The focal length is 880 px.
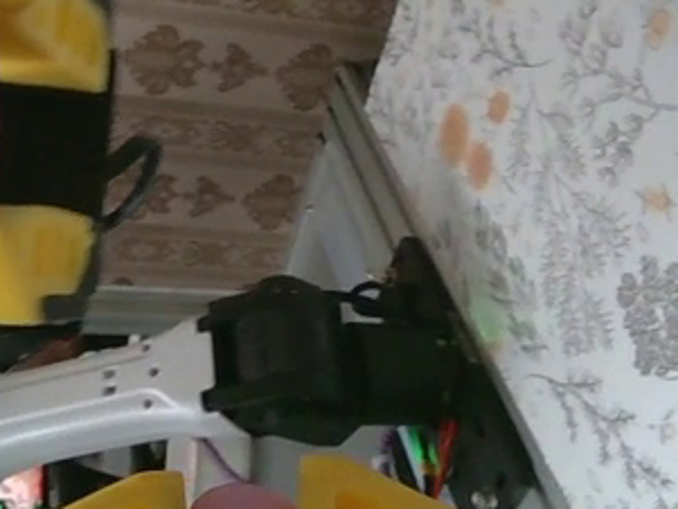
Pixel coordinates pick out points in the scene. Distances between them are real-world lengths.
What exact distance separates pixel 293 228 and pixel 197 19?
248 millimetres

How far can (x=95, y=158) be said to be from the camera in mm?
230

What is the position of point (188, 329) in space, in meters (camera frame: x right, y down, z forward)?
(-0.089, 0.044, 0.512)

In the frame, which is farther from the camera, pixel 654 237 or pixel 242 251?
pixel 242 251

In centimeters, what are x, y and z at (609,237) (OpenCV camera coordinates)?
(12.6, -0.9, 43.5)

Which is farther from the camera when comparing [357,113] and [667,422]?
[357,113]

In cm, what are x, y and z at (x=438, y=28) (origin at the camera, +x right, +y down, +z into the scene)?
(6.7, -15.5, 60.3)

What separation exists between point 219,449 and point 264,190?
0.252 meters

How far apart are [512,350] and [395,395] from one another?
0.072m

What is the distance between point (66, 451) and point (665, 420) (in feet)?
1.047

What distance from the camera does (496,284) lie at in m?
0.526

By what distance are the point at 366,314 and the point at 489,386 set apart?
94 millimetres

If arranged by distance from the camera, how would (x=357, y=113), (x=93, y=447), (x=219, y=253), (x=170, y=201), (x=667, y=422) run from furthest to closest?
(x=219, y=253) → (x=170, y=201) → (x=357, y=113) → (x=93, y=447) → (x=667, y=422)

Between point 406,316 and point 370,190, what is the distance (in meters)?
0.148

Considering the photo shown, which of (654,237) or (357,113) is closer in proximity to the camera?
(654,237)

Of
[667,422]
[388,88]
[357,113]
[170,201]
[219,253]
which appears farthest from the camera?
[219,253]

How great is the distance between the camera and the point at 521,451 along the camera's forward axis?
493mm

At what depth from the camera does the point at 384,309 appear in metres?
0.579

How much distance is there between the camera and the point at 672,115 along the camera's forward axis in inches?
15.59

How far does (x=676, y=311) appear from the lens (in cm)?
39.2

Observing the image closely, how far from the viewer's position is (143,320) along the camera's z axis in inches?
32.35

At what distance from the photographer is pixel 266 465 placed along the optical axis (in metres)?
0.771

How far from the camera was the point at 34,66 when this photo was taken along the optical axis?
0.609 ft
